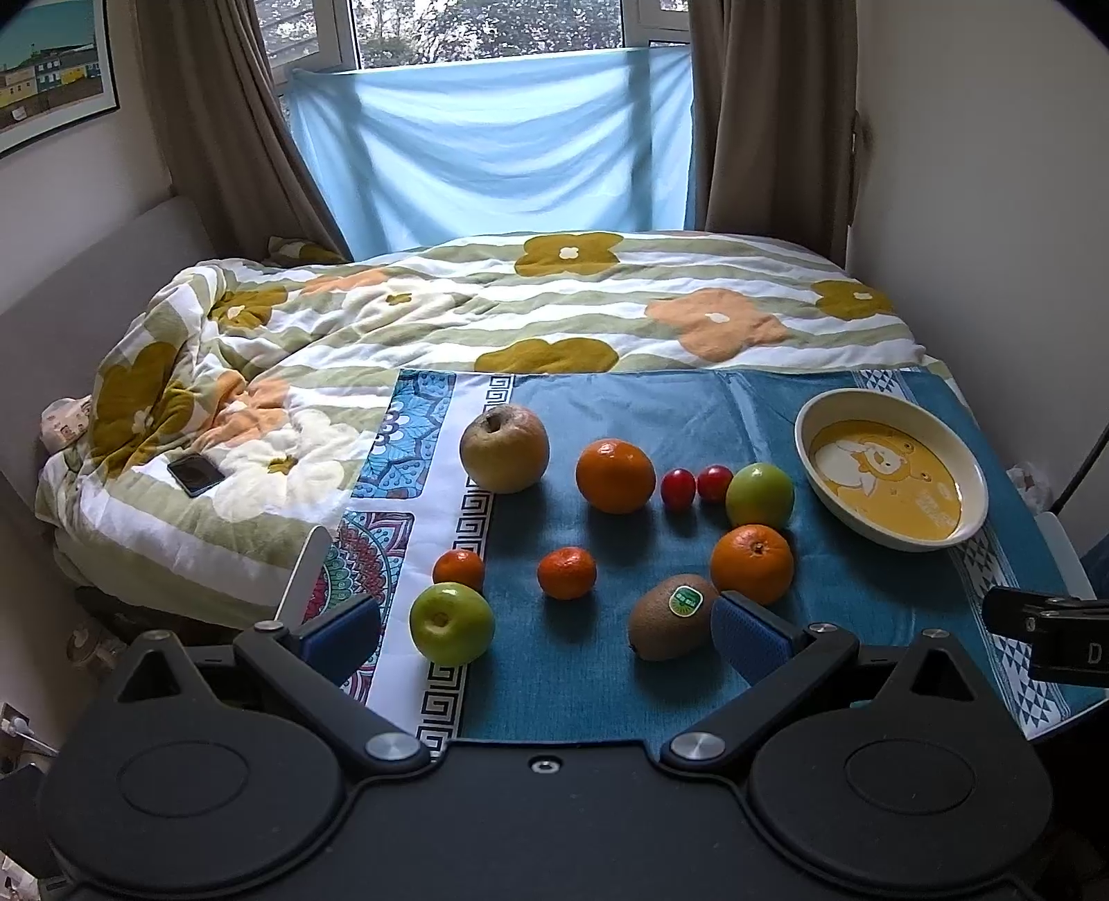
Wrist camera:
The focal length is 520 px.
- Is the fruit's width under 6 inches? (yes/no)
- Yes
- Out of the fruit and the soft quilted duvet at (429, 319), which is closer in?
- That would be the fruit.
